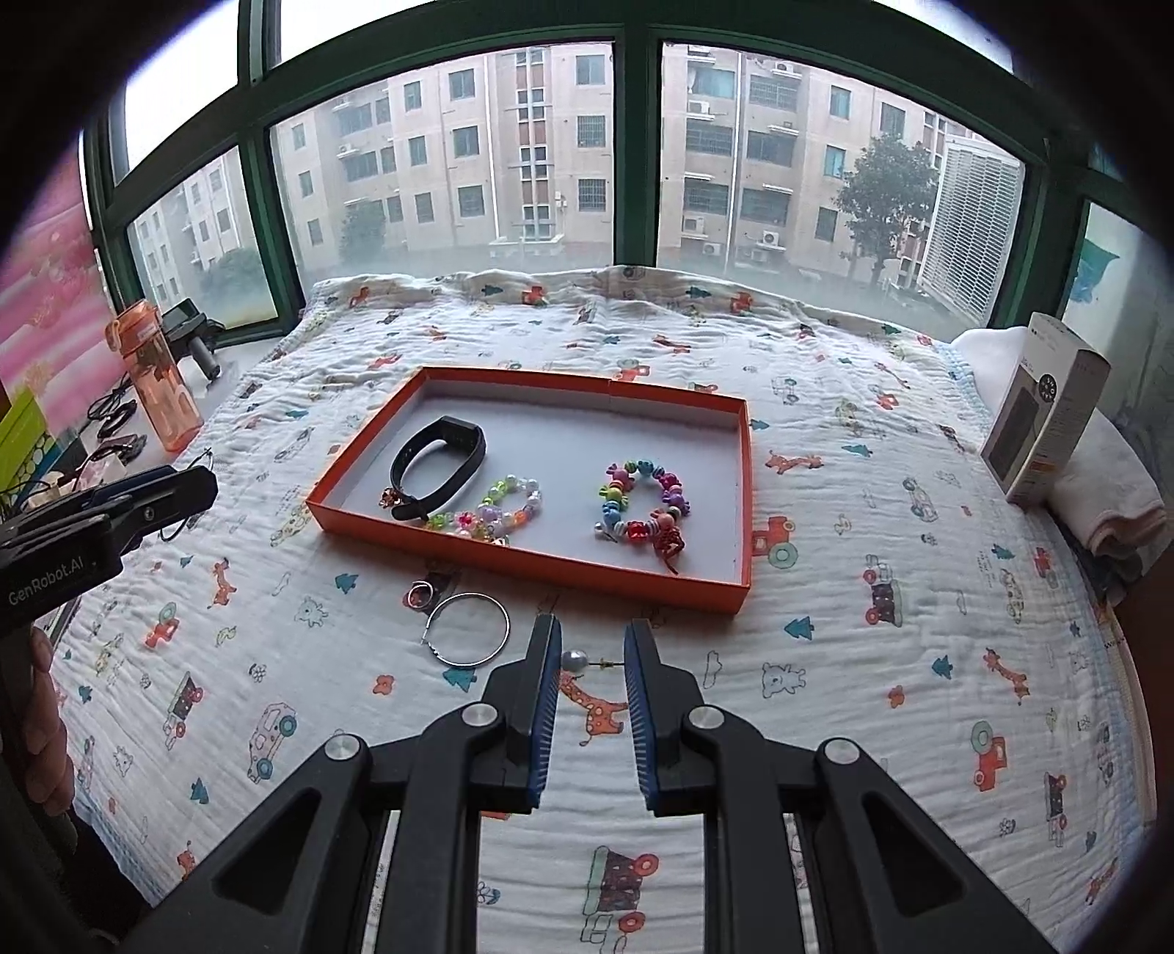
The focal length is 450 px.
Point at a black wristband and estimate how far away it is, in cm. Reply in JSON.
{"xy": [462, 435], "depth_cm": 34.3}
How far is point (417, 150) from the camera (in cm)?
45.5
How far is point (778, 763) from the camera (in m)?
0.067
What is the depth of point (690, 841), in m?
0.161
